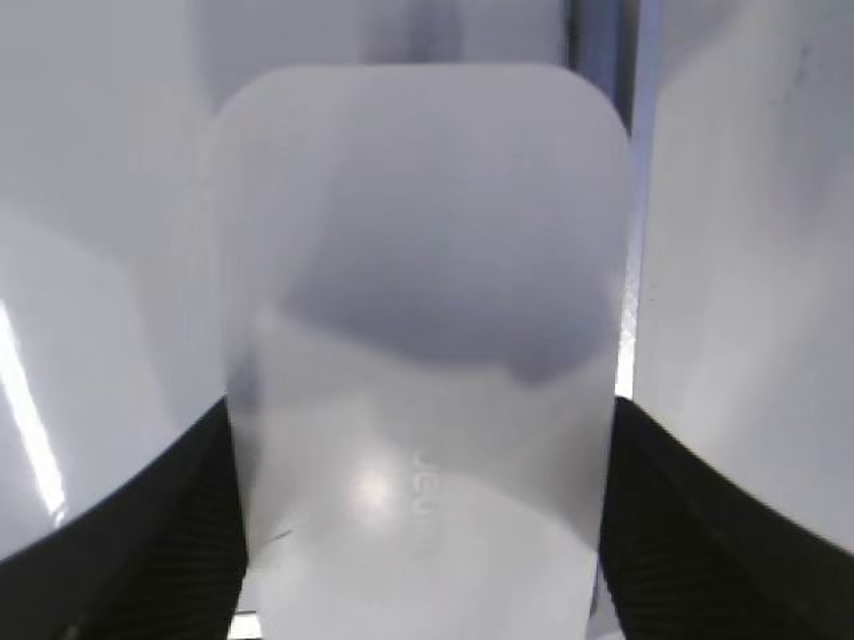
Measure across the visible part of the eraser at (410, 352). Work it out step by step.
Actual size ≈ 5.8 cm
Edges: (227, 352), (614, 352)
Size in the image = 614 − 227 = 387 px
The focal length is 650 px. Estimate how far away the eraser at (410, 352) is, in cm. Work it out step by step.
Depth = focal length × actual size / size in the image = 650 × 5.8 / 387 = 9.7 cm
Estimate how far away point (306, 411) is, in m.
0.10
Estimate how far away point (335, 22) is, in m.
0.13
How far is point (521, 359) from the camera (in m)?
0.10
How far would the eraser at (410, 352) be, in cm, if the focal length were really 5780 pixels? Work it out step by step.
Depth = focal length × actual size / size in the image = 5780 × 5.8 / 387 = 86.6 cm
